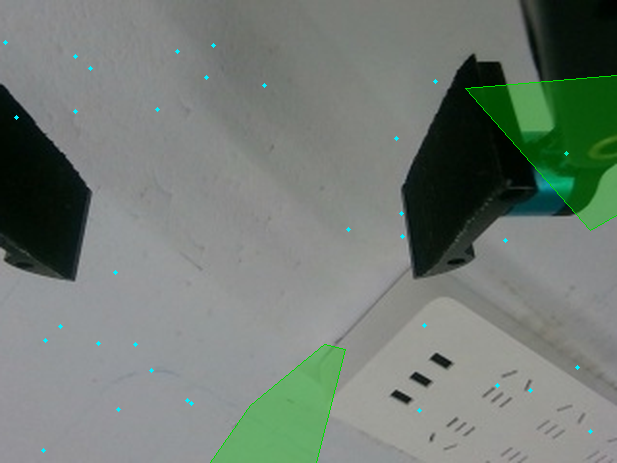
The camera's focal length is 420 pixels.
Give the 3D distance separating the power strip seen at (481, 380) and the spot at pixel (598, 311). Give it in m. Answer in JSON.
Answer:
{"estimate_m": 0.081}
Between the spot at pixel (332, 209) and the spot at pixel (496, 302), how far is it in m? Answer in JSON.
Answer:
{"estimate_m": 0.103}
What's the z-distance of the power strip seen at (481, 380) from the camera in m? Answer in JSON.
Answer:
{"estimate_m": 0.208}
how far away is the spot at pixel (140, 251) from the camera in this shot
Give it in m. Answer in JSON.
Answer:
{"estimate_m": 0.196}
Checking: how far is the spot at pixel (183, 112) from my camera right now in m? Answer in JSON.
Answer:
{"estimate_m": 0.170}
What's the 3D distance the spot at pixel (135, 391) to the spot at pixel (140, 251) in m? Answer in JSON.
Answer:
{"estimate_m": 0.092}
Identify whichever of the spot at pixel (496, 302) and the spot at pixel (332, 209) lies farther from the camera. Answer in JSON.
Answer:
{"estimate": "spot at pixel (496, 302)"}
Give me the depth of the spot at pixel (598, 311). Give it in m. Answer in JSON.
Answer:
{"estimate_m": 0.233}
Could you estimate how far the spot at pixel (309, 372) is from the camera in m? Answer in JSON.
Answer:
{"estimate_m": 0.237}
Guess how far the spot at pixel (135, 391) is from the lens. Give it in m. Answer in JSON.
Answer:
{"estimate_m": 0.234}
